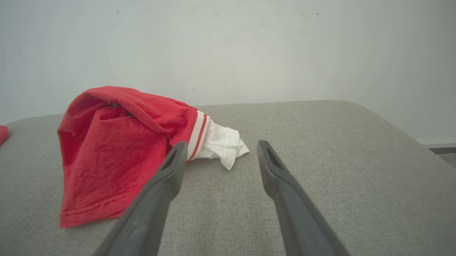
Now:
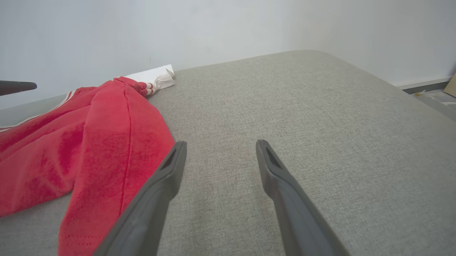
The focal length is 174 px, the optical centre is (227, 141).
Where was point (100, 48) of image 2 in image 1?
[156, 76]
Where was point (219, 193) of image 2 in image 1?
[263, 242]
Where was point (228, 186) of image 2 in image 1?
[270, 237]
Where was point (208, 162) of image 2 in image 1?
[253, 209]
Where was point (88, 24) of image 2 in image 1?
[151, 56]
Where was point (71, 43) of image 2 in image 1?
[133, 69]
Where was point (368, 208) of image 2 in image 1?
out of view
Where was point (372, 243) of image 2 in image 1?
out of view
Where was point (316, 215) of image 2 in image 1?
on the gripper
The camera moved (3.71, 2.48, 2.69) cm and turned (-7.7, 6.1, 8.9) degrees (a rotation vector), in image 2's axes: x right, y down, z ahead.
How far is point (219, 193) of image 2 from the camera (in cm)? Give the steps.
Same point in image 1: (263, 242)
Lens distortion: small
Corrected for the turn = (263, 242) rotated by (7.7, -6.1, -8.9) degrees = (255, 207)
Shift in x = 255 - 219 = 36 px
Pixels from centre = 255 - 227 = 28 px
Depth = (focal length · move right - pixels from centre · move ahead) / shift = (174 · 3.71 - 28 · 2.69) / 36 = (645.54 - 75.32) / 36 = 570.22 / 36 = 15.8 cm
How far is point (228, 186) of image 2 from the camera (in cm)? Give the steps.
Same point in image 1: (270, 237)
Lens distortion: small
Corrected for the turn = (270, 237) rotated by (7.7, -6.1, -8.9) degrees = (260, 201)
Shift in x = 260 - 228 = 32 px
Pixels from centre = 260 - 227 = 33 px
Depth = (focal length · move right - pixels from centre · move ahead) / shift = (174 · 3.71 - 33 · 2.69) / 32 = (645.54 - 88.77) / 32 = 556.77 / 32 = 17.4 cm
